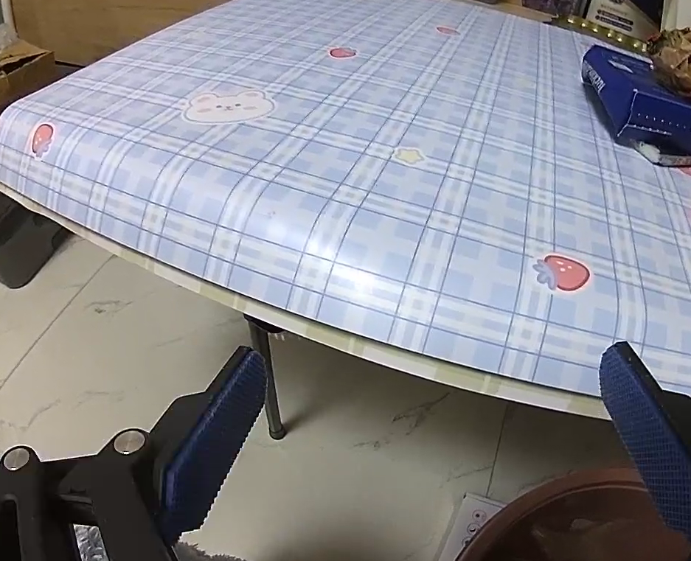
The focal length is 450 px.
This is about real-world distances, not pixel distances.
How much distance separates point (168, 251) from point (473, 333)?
0.166 meters

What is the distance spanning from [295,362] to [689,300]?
2.019ft

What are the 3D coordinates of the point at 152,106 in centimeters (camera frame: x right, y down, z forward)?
(-14.8, -12.1, 29.8)

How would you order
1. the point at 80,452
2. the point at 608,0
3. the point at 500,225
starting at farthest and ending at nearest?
the point at 608,0 > the point at 80,452 > the point at 500,225

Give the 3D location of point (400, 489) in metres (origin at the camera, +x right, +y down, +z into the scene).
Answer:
(0.065, 0.300, 0.596)

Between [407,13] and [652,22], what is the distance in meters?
0.592

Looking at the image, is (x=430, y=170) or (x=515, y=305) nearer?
(x=515, y=305)

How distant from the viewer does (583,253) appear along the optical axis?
0.705 ft

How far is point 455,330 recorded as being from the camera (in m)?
0.199

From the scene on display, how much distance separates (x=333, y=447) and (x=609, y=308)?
20.67 inches

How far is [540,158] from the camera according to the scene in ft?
0.907

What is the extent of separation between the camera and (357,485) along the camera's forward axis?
1.969 ft

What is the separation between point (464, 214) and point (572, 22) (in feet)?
2.453

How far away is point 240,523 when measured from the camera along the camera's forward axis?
554 mm

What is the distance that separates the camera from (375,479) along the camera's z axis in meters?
0.607

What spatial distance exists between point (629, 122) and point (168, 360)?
0.721 meters

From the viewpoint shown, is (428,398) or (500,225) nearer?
(500,225)

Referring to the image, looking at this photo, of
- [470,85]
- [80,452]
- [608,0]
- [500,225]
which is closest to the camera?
[500,225]

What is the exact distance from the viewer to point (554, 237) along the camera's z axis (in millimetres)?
223

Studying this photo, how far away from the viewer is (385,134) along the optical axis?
28.2cm

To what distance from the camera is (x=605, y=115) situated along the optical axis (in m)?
0.340

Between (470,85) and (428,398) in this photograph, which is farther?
(428,398)

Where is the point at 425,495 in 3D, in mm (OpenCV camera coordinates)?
(101, 308, 590)
